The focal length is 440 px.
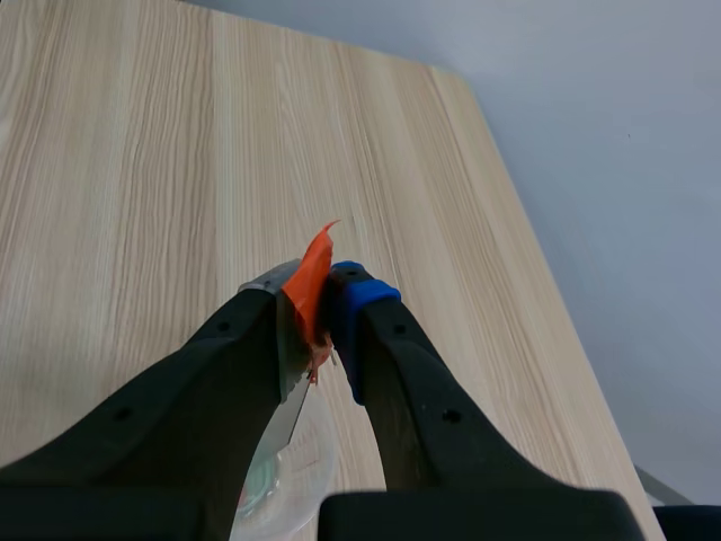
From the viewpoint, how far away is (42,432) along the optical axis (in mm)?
280

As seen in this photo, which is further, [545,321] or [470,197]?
[470,197]

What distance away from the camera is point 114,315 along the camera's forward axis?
13.13 inches

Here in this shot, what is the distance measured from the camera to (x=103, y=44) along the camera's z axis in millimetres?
466

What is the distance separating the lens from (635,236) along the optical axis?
786mm

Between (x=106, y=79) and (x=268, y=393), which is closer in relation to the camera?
(x=268, y=393)

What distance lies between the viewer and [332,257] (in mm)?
439

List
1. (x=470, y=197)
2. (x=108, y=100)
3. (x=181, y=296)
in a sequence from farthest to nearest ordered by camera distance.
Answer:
(x=470, y=197), (x=108, y=100), (x=181, y=296)

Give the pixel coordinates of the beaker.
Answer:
(286, 488)

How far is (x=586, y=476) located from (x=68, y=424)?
443mm

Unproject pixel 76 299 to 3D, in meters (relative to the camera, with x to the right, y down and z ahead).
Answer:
(-0.220, 0.024, 0.329)

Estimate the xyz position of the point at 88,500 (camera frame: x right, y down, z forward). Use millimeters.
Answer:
(-28, 23, 43)

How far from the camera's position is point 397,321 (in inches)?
3.71

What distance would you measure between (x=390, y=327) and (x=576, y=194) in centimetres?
79.5

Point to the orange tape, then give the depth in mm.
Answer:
(308, 284), 110 mm

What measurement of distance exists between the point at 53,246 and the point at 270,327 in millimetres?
330

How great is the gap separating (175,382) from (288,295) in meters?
0.040

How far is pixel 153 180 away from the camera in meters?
0.405

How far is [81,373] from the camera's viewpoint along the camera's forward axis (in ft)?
1.002
